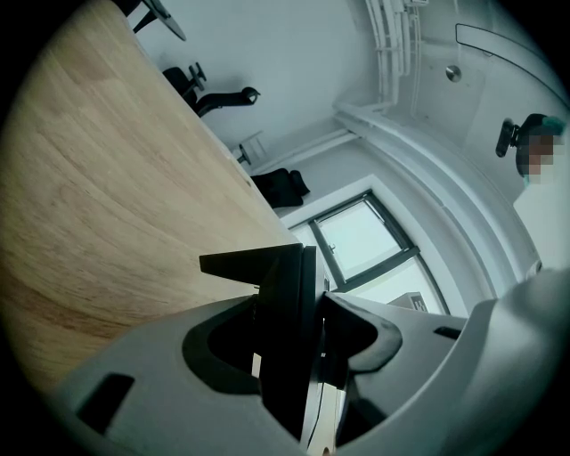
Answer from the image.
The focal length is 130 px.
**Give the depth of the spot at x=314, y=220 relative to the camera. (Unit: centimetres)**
Estimated at 176.4 cm.

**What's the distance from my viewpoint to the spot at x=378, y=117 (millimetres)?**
1071 mm from the camera.

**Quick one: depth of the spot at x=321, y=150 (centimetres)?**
It's roughly 167.9 cm from the lens.

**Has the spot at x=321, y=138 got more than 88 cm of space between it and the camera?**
yes

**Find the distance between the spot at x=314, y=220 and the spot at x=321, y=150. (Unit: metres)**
It's about 0.969 m.

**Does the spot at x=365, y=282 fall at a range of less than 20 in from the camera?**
no

